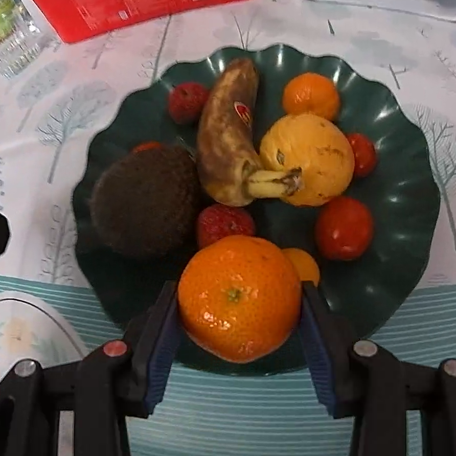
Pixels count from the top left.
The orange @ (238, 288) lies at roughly 100 mm from the camera.
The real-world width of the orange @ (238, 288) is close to 44 mm.
